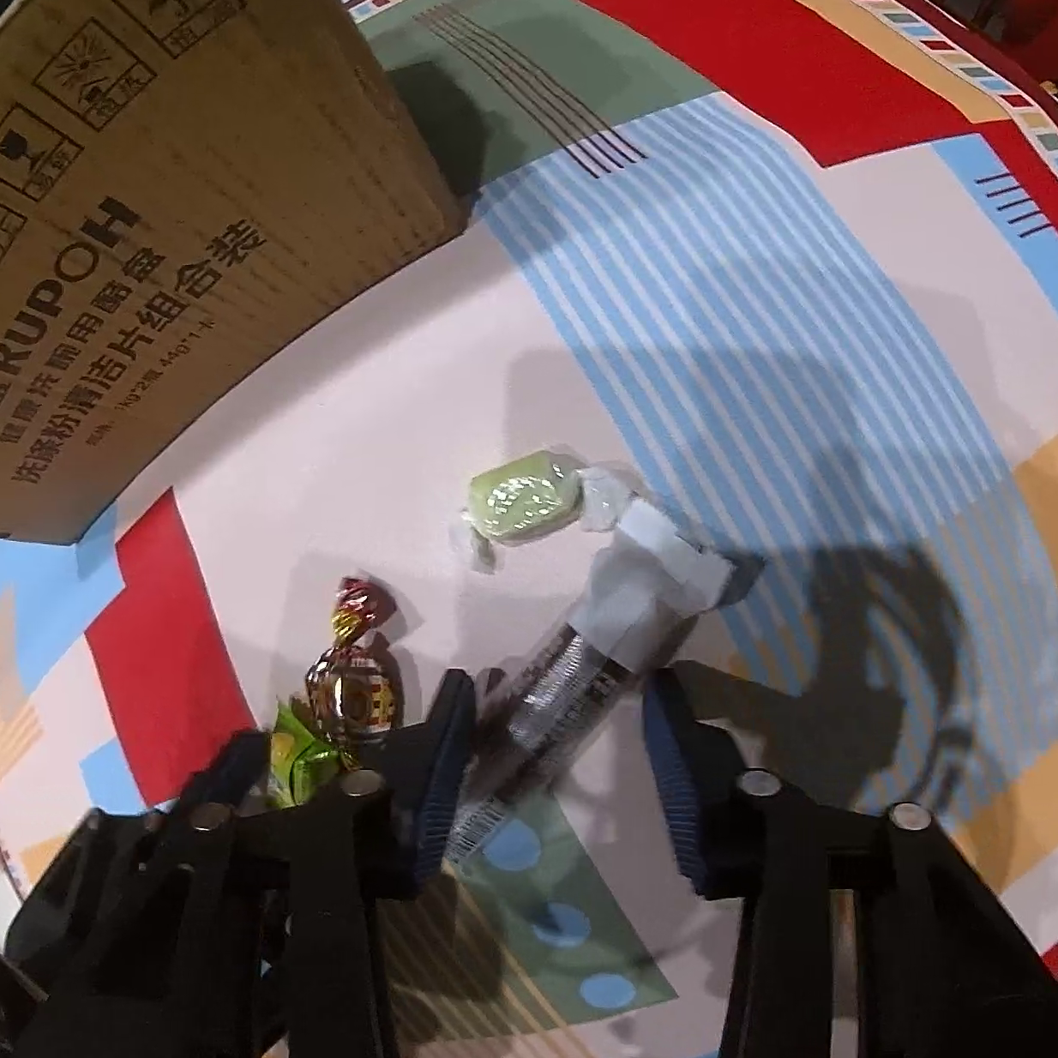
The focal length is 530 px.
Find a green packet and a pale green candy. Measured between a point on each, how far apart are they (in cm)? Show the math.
Green packet: at (304, 760), depth ≈ 12.3 cm
Pale green candy: at (524, 497), depth ≈ 12.5 cm
Difference across the image ≈ 9.3 cm
Depth difference = 12.5 − 12.3 = 0.2 cm
Distance = √(difference across the image² + depth difference²) = √(9.3² + 0.2²) = 9.3 cm
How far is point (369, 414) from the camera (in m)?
0.14
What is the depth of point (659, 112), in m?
0.14
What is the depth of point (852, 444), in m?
0.12
